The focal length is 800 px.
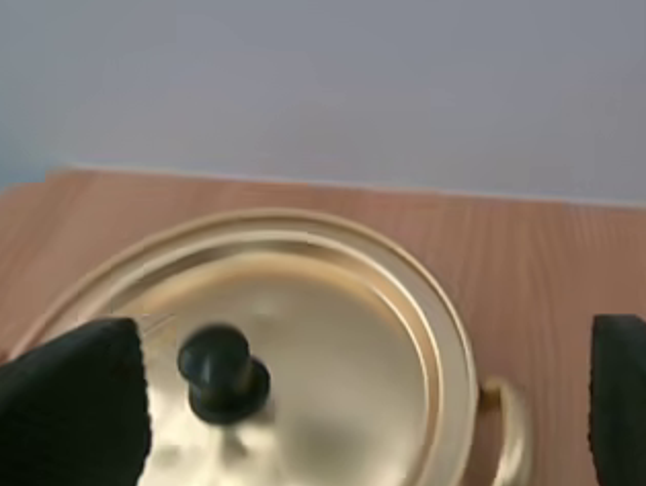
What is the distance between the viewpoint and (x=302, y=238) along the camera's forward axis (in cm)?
32.5

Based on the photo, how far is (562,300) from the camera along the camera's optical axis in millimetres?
396

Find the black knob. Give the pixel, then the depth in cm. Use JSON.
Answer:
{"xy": [224, 372], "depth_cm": 26.1}

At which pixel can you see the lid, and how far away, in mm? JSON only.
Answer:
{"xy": [327, 460], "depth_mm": 264}

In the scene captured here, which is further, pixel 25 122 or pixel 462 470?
pixel 25 122

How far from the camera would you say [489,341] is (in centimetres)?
38.5

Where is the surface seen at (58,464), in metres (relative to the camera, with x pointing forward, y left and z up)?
(0.104, 0.031, -0.026)

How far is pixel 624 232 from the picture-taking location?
423mm

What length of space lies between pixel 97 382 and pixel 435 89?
329 mm

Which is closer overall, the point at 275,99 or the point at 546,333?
the point at 546,333

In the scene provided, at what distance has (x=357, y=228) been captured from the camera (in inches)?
12.64

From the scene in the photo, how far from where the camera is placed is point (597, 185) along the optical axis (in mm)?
433

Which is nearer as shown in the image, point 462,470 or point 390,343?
point 462,470

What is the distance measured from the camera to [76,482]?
0.108m

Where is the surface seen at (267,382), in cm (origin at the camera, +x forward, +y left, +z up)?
(28.2, 1.7, -4.6)

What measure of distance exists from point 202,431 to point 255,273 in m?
0.068

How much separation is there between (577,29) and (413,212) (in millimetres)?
142

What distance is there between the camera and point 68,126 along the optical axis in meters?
0.496

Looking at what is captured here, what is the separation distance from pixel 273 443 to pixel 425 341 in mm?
61
